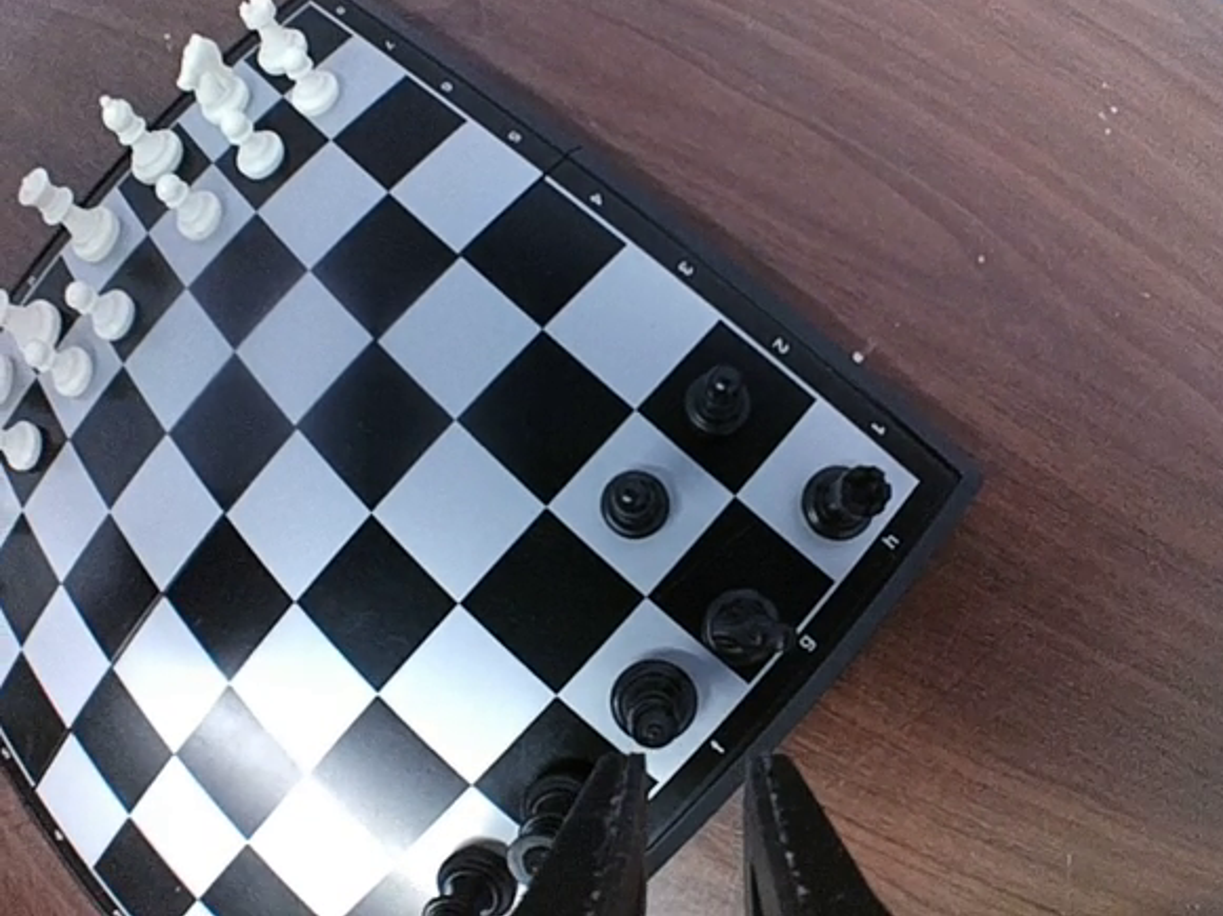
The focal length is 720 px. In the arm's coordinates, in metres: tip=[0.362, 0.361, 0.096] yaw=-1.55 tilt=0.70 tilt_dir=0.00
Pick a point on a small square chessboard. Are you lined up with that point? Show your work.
Small square chessboard: at (325, 592)
Spot straight below the gripper: (690, 726)
Gap right in the image: about -0.090 m
Gap up in the image: about 0.028 m
Image right, in the arm's axes = (cos(yaw), sin(yaw)) = (cos(-1.55), sin(-1.55)) = (0.021, -1.000)
Image up, in the arm's axes = (-sin(yaw), cos(yaw)) = (1.000, 0.021)
Move = gap right * image right + gap up * image up = -0.090 * (0.021, -1.000) + 0.028 * (1.000, 0.021) = (0.026, 0.091) m
New position = tip + move = (0.362, 0.361) + (0.026, 0.091) = (0.388, 0.452) m
Length of the move = sqrt(0.026^2 + 0.091^2) = 0.095 m
Lined up (within 0.02 m)? 0.095 >= 0.02, so no
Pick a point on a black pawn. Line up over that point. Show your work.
Black pawn: at (838, 502)
Spot straight below the gripper: (690, 726)
Gap right in the image: about 0.032 m
Gap up in the image: about 0.048 m
Image right, in the arm's axes = (cos(yaw), sin(yaw)) = (cos(-1.55), sin(-1.55)) = (0.021, -1.000)
Image up, in the arm's axes = (-sin(yaw), cos(yaw)) = (1.000, 0.021)
Move = gap right * image right + gap up * image up = 0.032 * (0.021, -1.000) + 0.048 * (1.000, 0.021) = (0.049, -0.031) m
New position = tip + move = (0.362, 0.361) + (0.049, -0.031) = (0.411, 0.330) m
Length of the move = sqrt(0.049^2 + (-0.031)^2) = 0.058 m
Lined up already (within 0.02 m)? 0.058 >= 0.02, so no
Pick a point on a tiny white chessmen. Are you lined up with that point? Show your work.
Tiny white chessmen: at (95, 224)
Spot straight below the gripper: (690, 726)
Gap right in the image: about -0.191 m
Gap up in the image: about 0.135 m
Image right, in the arm's axes = (cos(yaw), sin(yaw)) = (cos(-1.55), sin(-1.55)) = (0.021, -1.000)
Image up, in the arm's axes = (-sin(yaw), cos(yaw)) = (1.000, 0.021)
Move = gap right * image right + gap up * image up = -0.191 * (0.021, -1.000) + 0.135 * (1.000, 0.021) = (0.131, 0.194) m
New position = tip + move = (0.362, 0.361) + (0.131, 0.194) = (0.493, 0.555) m
Length of the move = sqrt(0.131^2 + 0.194^2) = 0.234 m
Lined up (within 0.02 m)? 0.234 >= 0.02, so no
